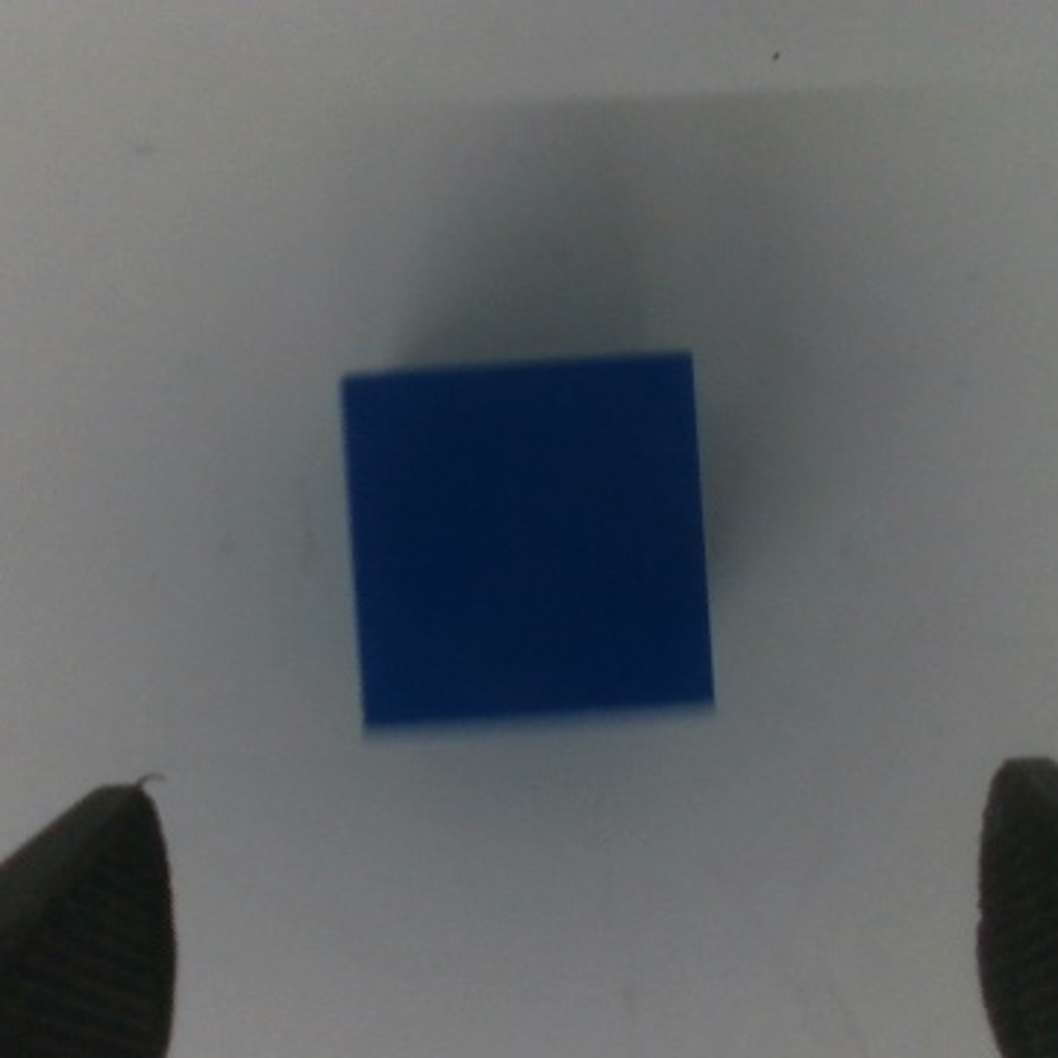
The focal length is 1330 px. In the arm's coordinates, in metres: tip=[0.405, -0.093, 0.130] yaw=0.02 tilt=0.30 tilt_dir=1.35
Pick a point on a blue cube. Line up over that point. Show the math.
Blue cube: pixel (521, 459)
Where the gripper would land: (524, 710)
Error right in the picture ≈ 0.001 m
Error up in the picture ≈ 0.036 m
Picture right, in the arm's axes = (cos(yaw), sin(yaw)) = (cos(0.02), sin(0.02)) = (1.000, 0.020)
Picture up, in the arm's axes = (-sin(yaw), cos(yaw)) = (-0.020, 1.000)
Move = error right · picture right + error up · picture up = 0.001 · (1.000, 0.020) + 0.036 · (-0.020, 1.000) = (0.000, 0.036) m
New position = tip + move = (0.405, -0.093) + (0.000, 0.036) = (0.405, -0.057) m
Distance to move = √(0.000² + 0.036²) = 0.036 m
Lined up before moving (within 0.02 m)? 0.036 ≥ 0.02, so no
